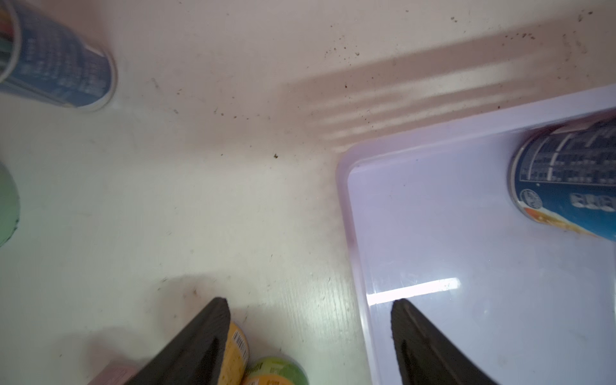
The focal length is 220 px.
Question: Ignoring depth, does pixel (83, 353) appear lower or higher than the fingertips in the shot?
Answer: Lower.

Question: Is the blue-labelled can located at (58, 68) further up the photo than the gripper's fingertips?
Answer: Yes.

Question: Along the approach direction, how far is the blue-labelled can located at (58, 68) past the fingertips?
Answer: 12.0 centimeters.

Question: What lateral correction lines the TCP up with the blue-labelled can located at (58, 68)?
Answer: Left: 18.7 centimeters.

